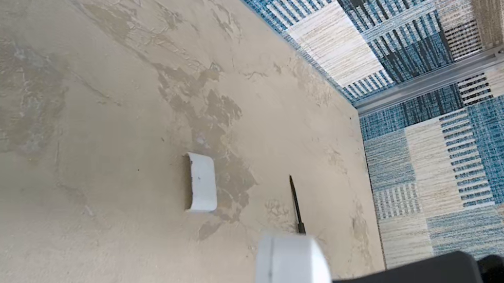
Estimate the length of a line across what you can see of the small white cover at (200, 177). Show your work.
Actual size ≈ 5.5 cm
Endpoints: (200, 154), (202, 212)
Apparent size = √((202 − 200)² + (212 − 154)²) = 58 px
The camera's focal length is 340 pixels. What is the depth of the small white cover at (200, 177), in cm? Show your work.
Depth = focal length × actual size / apparent size = 340 × 5.5 / 58 = 32.2 cm
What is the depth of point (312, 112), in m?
0.65
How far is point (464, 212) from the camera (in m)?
0.74
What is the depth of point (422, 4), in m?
0.65
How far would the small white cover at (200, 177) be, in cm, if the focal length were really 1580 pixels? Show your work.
Depth = focal length × actual size / apparent size = 1580 × 5.5 / 58 = 149.8 cm
